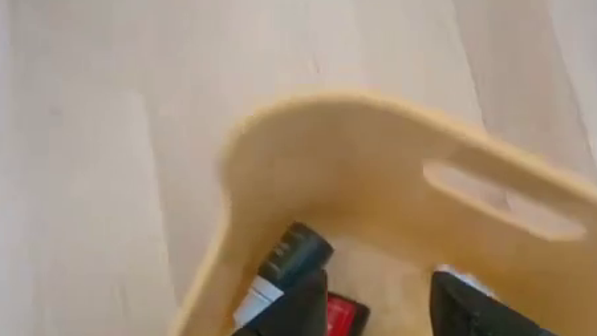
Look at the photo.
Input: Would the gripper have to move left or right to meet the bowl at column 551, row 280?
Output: right
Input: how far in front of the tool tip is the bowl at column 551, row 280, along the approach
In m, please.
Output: 0.033 m
